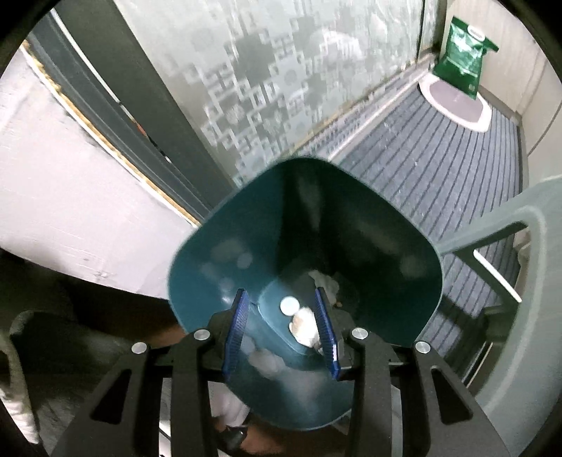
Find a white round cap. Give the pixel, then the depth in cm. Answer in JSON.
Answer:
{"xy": [289, 305], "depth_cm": 42.9}

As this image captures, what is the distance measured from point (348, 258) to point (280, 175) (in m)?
0.185

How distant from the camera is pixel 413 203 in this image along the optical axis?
0.467 m

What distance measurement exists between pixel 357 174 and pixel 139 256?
1.685ft

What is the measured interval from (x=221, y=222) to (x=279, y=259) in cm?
20.4

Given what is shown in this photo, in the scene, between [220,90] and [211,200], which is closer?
[220,90]

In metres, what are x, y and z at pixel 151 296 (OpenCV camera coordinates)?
(-0.201, 0.093, 0.285)

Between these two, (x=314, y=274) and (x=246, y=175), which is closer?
(x=246, y=175)

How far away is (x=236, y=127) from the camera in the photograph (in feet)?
0.882

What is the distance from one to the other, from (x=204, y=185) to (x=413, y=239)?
0.897ft

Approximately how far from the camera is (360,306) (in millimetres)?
382

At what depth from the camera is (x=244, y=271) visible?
33.7cm

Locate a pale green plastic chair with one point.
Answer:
[520,267]

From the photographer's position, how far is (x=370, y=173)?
516 millimetres

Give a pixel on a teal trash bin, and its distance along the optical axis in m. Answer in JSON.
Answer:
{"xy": [369, 246], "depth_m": 0.262}

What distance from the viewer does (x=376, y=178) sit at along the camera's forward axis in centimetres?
50.8

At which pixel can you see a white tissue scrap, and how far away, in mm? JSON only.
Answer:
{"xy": [325, 280], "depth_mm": 430}

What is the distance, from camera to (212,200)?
0.323m

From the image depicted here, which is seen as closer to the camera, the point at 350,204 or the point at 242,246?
the point at 350,204

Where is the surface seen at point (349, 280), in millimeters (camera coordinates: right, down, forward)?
(138, 88, 412)

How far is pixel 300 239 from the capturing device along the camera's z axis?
392mm
